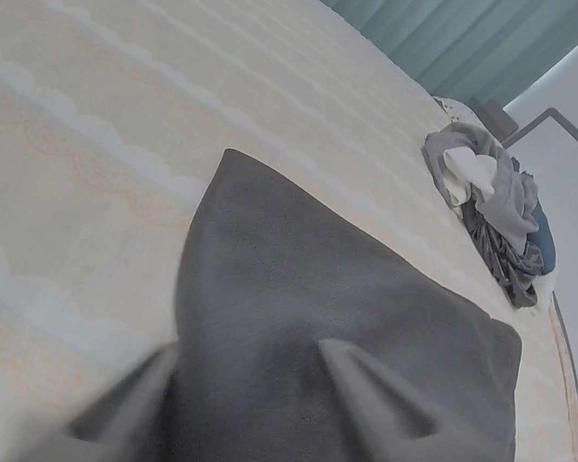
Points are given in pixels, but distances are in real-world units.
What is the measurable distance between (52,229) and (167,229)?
0.045m

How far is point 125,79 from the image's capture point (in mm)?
128

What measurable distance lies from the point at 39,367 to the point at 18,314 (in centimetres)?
1.8

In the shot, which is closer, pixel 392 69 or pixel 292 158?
pixel 292 158

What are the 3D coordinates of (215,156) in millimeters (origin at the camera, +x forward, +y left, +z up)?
(144, 39, 40)

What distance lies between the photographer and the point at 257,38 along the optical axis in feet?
0.886

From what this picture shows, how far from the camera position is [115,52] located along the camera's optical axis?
0.132 metres

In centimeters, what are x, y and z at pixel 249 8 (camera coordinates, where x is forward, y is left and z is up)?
(31.9, 4.8, 31.1)

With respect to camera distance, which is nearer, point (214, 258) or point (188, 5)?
point (214, 258)

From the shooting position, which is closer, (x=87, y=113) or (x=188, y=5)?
(x=87, y=113)

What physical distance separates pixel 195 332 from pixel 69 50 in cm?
16.8

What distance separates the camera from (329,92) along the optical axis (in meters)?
0.308

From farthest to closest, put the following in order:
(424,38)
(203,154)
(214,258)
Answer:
(424,38), (203,154), (214,258)

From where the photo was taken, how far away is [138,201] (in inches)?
4.12

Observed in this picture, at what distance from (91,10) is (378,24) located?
1534mm

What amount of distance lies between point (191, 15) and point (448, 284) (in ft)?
1.184

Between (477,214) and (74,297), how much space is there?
46.4 cm

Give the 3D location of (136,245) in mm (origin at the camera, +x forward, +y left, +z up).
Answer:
(97, 57, -6)

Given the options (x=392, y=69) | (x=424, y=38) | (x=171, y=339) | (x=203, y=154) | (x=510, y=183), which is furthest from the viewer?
(x=424, y=38)

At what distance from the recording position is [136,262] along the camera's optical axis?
0.310 ft

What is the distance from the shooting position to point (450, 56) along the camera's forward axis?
1.266 m

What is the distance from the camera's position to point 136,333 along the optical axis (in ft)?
0.275

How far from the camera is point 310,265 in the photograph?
0.472 ft
